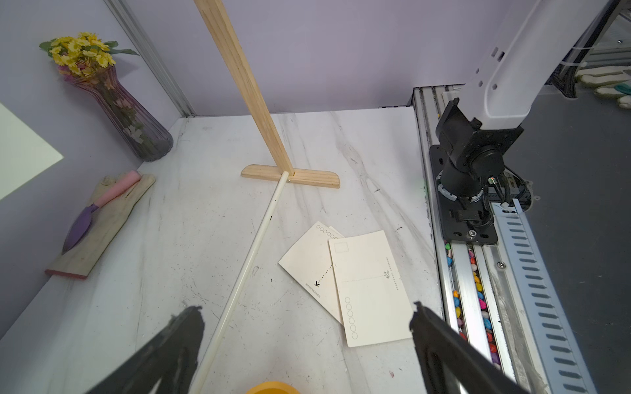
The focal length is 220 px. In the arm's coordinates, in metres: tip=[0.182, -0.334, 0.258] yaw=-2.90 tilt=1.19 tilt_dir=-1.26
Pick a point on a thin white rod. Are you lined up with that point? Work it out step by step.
Thin white rod: at (240, 285)
Spot straight below the gripper: (347, 369)
Gap right in the picture ~ -0.154 m
Gap up in the picture ~ 0.102 m
Picture right, in the arm's axes = (cos(yaw), sin(yaw)) = (cos(-2.90), sin(-2.90)) = (-0.971, -0.239)
Picture up, in the arm's axes = (-sin(yaw), cos(yaw)) = (0.239, -0.971)
Move = gap right * picture right + gap up * picture up = -0.154 * (-0.971, -0.239) + 0.102 * (0.239, -0.971) = (0.174, -0.062) m
Goal = tip + move = (0.182, -0.334) + (0.174, -0.062) = (0.356, -0.396) m
Length of the move = sqrt(0.174**2 + (-0.062)**2) = 0.185 m
Lined up (within 0.02 m)? 0.185 >= 0.02, so no
